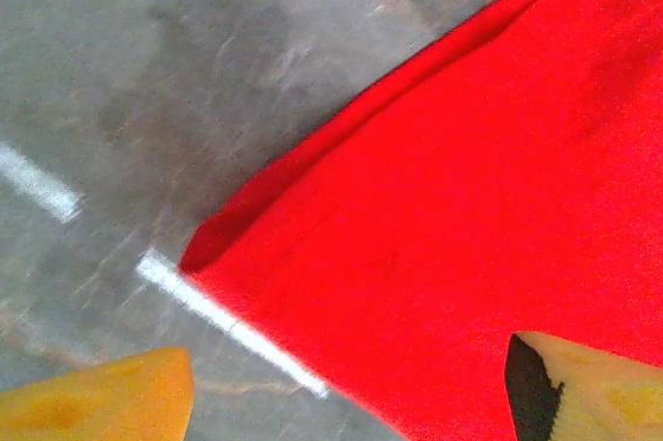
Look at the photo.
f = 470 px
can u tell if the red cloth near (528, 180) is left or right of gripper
From what I can see, right.
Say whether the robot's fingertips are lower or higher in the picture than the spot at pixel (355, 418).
In the picture, the robot's fingertips appear higher than the spot at pixel (355, 418).
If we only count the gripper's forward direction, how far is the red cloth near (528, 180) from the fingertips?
Approx. 2.4 in.
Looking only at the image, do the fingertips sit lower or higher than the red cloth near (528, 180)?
In the image, the fingertips appear lower than the red cloth near (528, 180).
